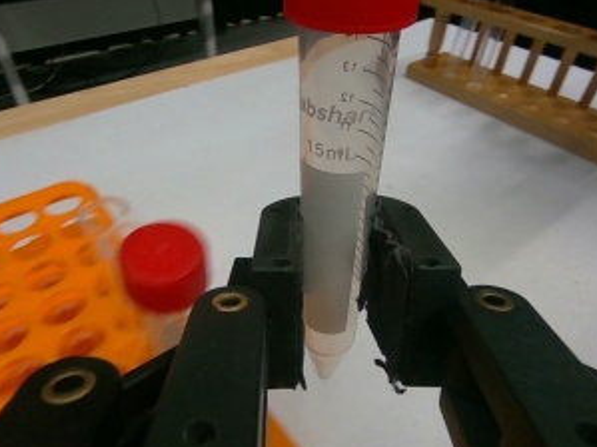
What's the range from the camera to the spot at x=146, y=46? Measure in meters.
Roughly 2.100 meters from the viewpoint.
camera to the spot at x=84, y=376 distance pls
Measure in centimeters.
6.0 centimeters or so.
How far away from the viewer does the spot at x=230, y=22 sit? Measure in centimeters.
The camera is 232.8 centimeters from the spot at x=230, y=22.
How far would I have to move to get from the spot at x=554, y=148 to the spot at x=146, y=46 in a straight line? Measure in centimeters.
Around 213.1 centimeters.
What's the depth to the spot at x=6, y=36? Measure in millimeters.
1409 millimeters.
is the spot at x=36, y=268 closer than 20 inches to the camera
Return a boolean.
true
